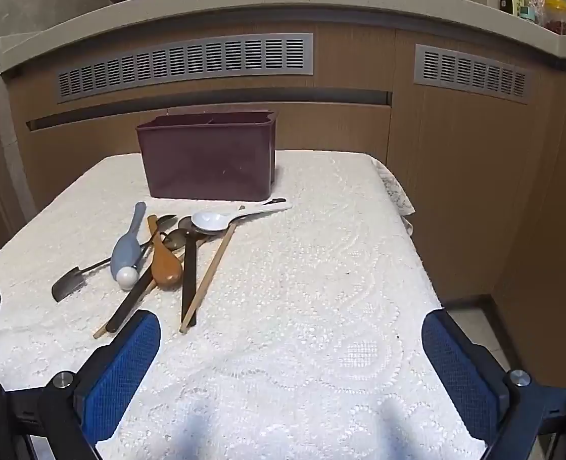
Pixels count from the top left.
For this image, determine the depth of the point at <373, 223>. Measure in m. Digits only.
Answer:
0.351
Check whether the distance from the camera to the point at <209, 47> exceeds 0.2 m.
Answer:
yes
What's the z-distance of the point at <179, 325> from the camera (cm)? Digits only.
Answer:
22.8
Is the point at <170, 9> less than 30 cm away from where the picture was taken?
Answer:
no
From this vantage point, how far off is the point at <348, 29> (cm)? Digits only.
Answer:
45.5
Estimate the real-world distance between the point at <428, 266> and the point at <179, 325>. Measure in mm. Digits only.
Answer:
660
